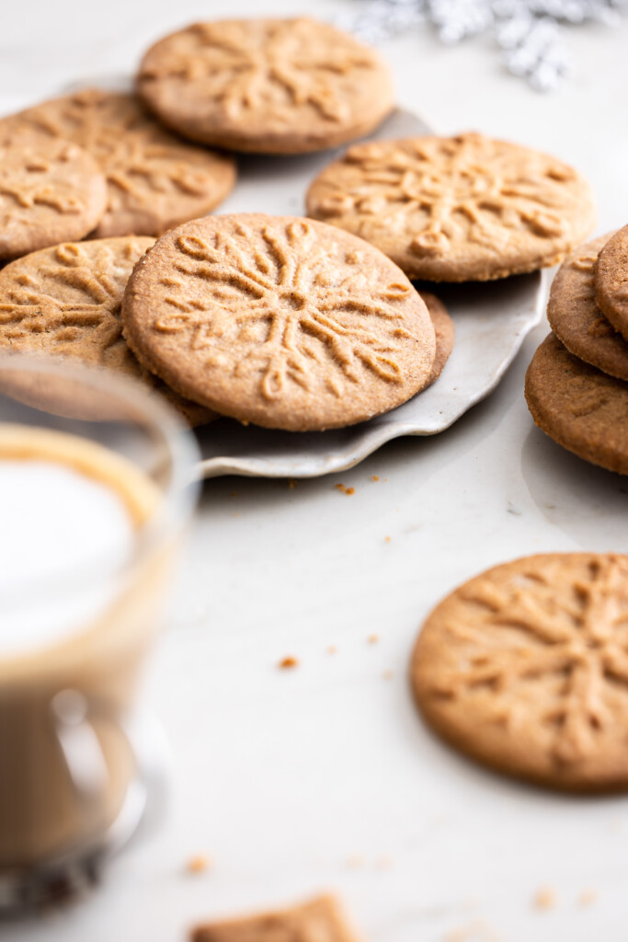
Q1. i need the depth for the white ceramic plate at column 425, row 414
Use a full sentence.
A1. In camera coordinates, the white ceramic plate at column 425, row 414 has a depth of 33.5 centimeters.

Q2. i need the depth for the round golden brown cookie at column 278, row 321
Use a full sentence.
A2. In camera coordinates, the round golden brown cookie at column 278, row 321 has a depth of 32.9 centimeters.

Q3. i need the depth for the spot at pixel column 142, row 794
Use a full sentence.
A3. In camera coordinates, the spot at pixel column 142, row 794 has a depth of 26.5 centimeters.

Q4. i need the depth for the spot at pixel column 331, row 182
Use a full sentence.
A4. In camera coordinates, the spot at pixel column 331, row 182 has a depth of 39.4 centimeters.

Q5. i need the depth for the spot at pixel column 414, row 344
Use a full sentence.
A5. In camera coordinates, the spot at pixel column 414, row 344 has a depth of 33.5 centimeters.

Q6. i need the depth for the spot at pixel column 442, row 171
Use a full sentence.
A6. In camera coordinates, the spot at pixel column 442, row 171 has a depth of 39.2 centimeters.

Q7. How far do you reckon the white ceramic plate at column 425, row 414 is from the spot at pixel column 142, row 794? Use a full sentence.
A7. The vector from the white ceramic plate at column 425, row 414 to the spot at pixel column 142, row 794 has a length of 11.4 centimeters.

